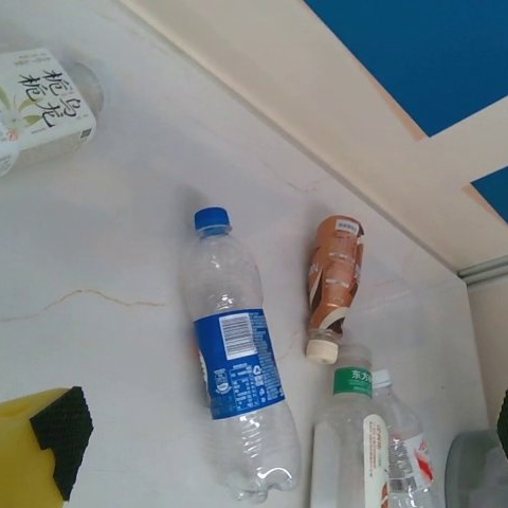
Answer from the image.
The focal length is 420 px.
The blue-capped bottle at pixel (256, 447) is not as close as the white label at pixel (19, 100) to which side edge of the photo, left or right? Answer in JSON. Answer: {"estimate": "left"}
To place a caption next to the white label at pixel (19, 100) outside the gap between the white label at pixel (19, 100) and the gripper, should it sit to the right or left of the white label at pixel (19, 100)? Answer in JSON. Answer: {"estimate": "left"}
